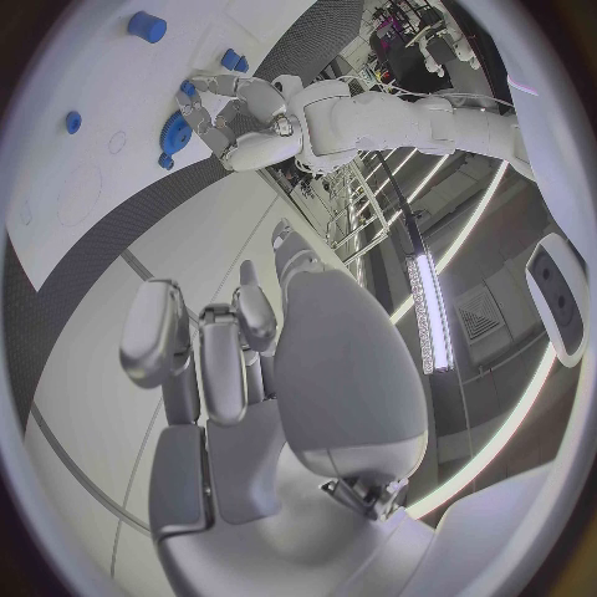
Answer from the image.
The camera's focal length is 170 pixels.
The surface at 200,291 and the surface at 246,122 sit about 871 millimeters from each other.
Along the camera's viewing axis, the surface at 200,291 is 995 millimeters out.
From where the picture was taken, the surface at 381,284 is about 1947 millimeters away.
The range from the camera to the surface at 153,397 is 749 millimeters.
